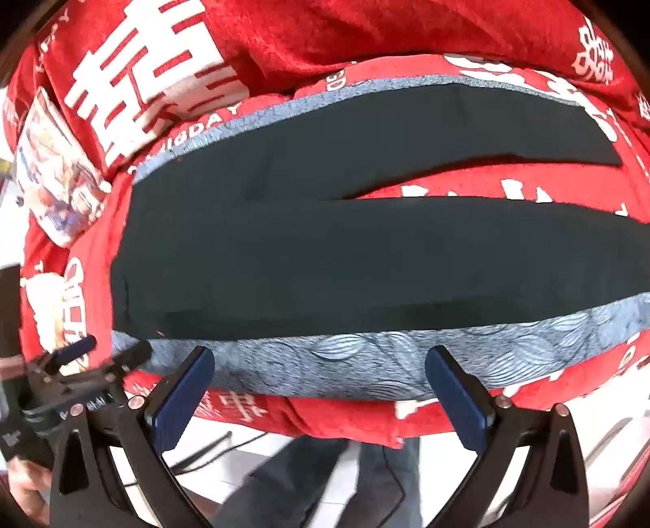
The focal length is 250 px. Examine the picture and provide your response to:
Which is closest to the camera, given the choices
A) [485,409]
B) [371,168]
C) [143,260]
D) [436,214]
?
[485,409]

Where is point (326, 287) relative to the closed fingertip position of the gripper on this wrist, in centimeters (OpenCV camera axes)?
(0.5, -2.7, 8.4)

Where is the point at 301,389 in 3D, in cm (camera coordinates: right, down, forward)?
(-1.6, 10.4, 21.1)

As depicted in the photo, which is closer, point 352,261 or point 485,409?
point 485,409

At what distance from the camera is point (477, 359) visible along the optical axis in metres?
0.17

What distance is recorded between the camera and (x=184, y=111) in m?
0.34

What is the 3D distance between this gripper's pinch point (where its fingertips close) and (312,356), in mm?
90

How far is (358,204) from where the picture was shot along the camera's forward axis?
213 millimetres

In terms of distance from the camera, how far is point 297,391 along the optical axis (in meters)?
0.21

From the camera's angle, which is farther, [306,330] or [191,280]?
[191,280]

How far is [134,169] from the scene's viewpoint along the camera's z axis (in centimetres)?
37.1

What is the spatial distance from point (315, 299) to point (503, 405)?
170mm

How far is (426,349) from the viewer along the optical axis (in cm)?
18.1

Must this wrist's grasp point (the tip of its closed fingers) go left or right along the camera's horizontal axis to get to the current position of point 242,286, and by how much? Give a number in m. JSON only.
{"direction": "left", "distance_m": 0.077}

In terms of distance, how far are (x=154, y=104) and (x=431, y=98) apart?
0.45 m

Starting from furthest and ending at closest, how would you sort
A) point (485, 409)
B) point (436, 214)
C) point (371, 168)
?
point (371, 168) → point (436, 214) → point (485, 409)

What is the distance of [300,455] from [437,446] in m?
0.43

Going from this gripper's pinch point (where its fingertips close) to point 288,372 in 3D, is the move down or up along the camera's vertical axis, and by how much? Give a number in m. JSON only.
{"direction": "down", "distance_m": 0.053}

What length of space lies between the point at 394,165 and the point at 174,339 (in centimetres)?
30.9

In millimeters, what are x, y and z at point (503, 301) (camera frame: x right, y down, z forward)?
(151, 20, 162)

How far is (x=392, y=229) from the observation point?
20.0cm

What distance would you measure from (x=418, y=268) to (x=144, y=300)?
0.33m

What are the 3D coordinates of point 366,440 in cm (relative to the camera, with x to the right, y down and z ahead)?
(5.2, 17.8, 22.4)

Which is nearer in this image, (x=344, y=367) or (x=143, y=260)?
(x=344, y=367)

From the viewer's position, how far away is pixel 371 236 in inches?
8.07

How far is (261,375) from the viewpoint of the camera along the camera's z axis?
22.4 cm

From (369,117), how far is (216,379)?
34.0cm
